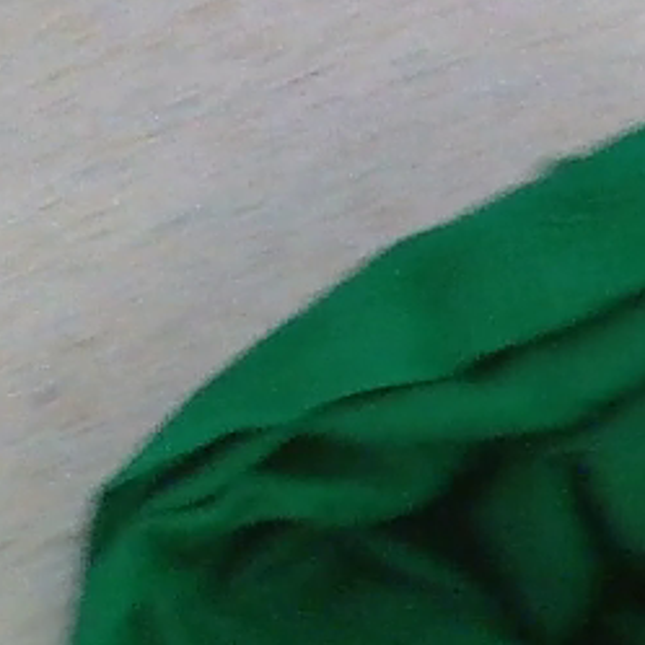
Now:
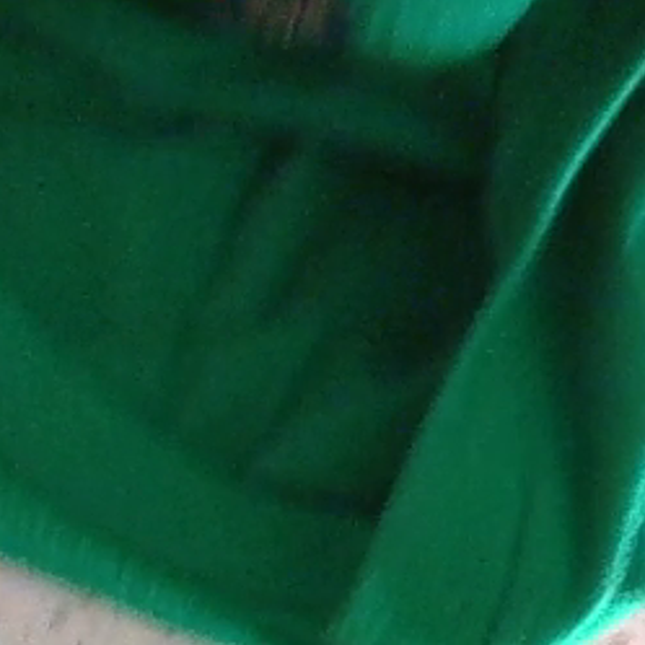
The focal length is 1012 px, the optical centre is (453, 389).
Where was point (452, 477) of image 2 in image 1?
out of view
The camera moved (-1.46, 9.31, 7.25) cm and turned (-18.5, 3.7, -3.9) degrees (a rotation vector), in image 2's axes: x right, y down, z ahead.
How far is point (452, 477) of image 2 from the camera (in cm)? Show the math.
Same point in image 1: out of view, so can't triangulate
Depth by eye ≈ 12.8 cm
